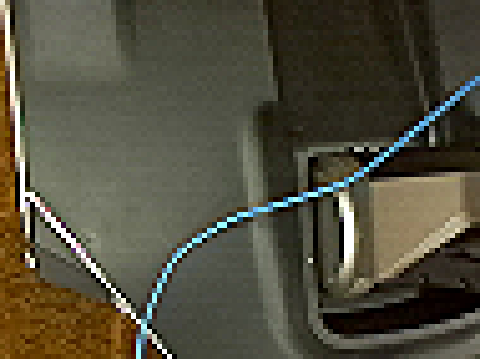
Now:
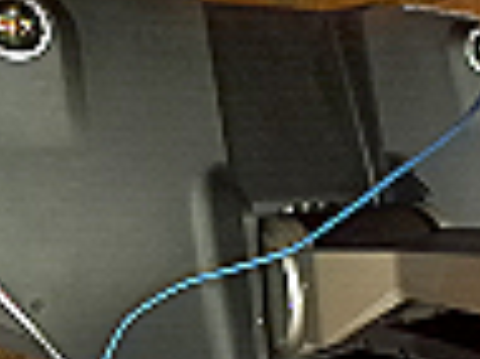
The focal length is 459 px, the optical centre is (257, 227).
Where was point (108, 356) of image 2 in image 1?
[159, 290]
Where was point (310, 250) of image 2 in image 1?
[365, 181]
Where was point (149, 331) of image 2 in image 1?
[199, 265]
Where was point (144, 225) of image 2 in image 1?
[193, 161]
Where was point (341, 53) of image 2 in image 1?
out of view
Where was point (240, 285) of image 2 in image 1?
[290, 220]
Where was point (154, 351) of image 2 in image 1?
[203, 287]
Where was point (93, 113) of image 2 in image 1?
[143, 47]
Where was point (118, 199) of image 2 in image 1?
[168, 135]
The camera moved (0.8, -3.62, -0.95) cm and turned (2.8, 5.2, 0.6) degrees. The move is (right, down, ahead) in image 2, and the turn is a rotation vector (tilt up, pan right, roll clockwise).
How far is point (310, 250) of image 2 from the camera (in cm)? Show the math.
In image 1: (365, 181)
Lens distortion: small
Corrected for the turn = (365, 181) rotated by (-2.8, -5.2, -0.6) degrees = (321, 203)
Disparity in y = 203 − 250 = -47 px
Pixels from centre = 203 − 227 = -24 px
Depth = (focal length × move down − pixels from centre × move ahead) ÷ disparity = (459 × (-3.62) − (-24) × (-0.95)) ÷ (-47) = (-1661.58 − 22.8) ÷ (-47) = -1684.38 ÷ (-47) = 35.8 cm
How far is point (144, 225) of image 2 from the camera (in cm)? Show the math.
In image 1: (193, 161)
Lens distortion: small
Corrected for the turn = (193, 161) rotated by (-2.8, -5.2, -0.6) degrees = (150, 184)
Disparity in y = 184 − 225 = -41 px
Pixels from centre = 184 − 227 = -43 px
Depth = (focal length × move down − pixels from centre × move ahead) ÷ disparity = (459 × (-3.62) − (-43) × (-0.95)) ÷ (-41) = (-1661.58 − 40.85) ÷ (-41) = -1702.43 ÷ (-41) = 41.5 cm
